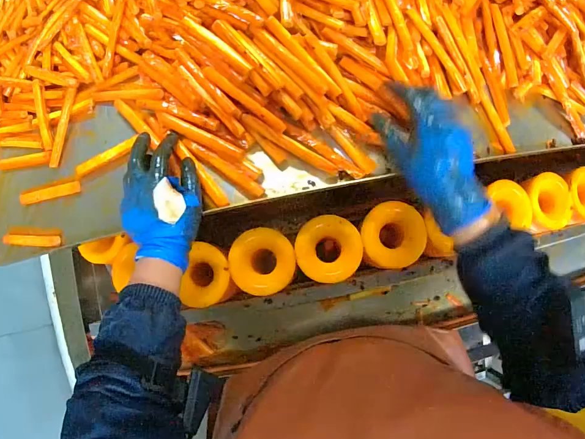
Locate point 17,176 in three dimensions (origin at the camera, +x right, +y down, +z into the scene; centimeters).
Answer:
(-45.6, -7.8, 50.4)

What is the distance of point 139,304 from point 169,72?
29.6cm

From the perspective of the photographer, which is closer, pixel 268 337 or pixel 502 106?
pixel 502 106

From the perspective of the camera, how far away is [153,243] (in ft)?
1.327

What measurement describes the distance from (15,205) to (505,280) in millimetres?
692

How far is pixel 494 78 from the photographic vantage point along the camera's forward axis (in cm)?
44.3

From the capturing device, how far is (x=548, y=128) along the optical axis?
1.516ft

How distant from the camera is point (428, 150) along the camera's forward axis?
1.132ft

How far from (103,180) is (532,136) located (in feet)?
2.027

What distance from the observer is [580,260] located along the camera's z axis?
25.55 inches

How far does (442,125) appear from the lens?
345 millimetres

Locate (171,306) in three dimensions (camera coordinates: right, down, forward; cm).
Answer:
(-12.4, 8.8, 36.4)

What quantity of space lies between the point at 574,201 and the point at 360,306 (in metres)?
0.409

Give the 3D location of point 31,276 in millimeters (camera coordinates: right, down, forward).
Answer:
(-1537, 314, 1821)

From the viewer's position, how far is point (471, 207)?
0.332 meters

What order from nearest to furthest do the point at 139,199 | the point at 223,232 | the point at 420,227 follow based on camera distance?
the point at 139,199 < the point at 420,227 < the point at 223,232

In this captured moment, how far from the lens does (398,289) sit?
2.094ft

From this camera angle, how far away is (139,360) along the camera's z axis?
0.310m

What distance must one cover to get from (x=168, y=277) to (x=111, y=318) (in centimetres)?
8.6

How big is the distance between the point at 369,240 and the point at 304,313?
27.1 centimetres

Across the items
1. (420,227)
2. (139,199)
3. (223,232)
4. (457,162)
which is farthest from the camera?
(223,232)
